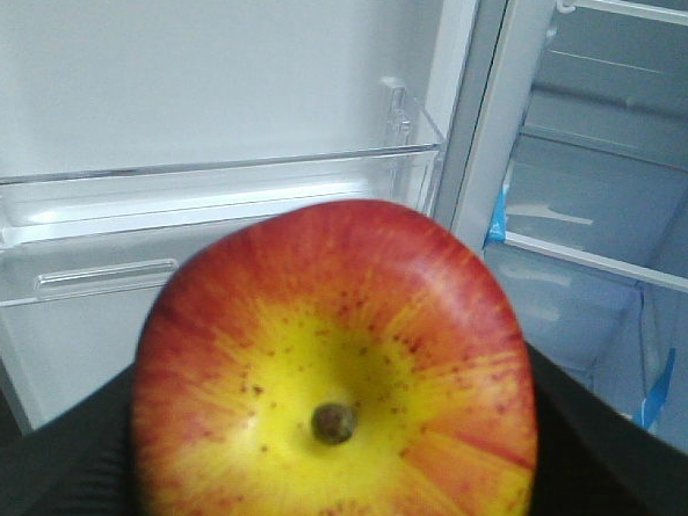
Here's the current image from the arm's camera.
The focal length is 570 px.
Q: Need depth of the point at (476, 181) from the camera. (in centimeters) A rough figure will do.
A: ~47 cm
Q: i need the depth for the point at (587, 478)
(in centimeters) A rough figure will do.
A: ~8 cm
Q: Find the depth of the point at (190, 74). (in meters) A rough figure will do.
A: ~0.36 m
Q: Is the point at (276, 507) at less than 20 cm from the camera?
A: yes
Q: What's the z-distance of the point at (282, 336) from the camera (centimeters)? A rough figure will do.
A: ~9 cm
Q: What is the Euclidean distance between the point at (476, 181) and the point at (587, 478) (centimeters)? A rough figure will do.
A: ~41 cm
